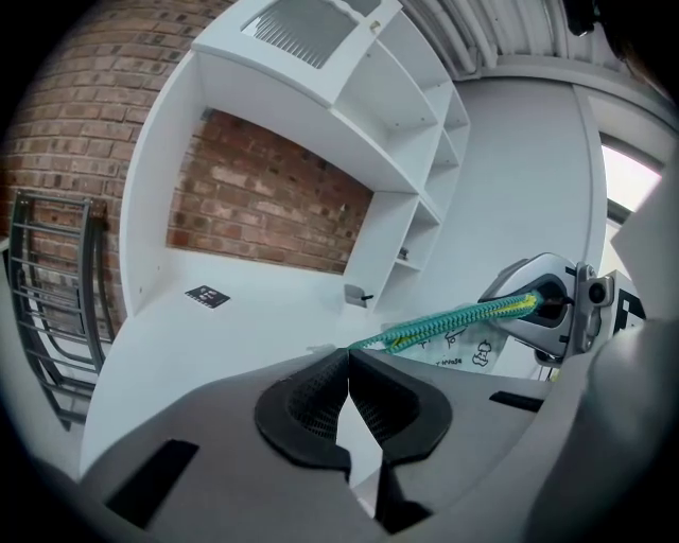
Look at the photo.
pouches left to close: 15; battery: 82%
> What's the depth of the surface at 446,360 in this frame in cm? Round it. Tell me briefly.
The surface at 446,360 sits about 12 centimeters away.
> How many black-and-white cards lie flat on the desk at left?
One
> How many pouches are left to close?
15 pouches
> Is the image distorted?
Yes, strong fisheye distortion.
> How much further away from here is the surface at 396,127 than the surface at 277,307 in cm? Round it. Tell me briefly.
Estimated 12 centimeters.
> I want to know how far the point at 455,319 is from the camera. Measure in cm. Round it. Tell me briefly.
Around 11 centimeters.
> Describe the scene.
A gripper with black fingertips is over a white desk with white shelving above it, against a brick wall. A teal and yellow item stretches from the fingertips toward another gripper on the right. A grey metal rack-like object stands by the wall on the left.
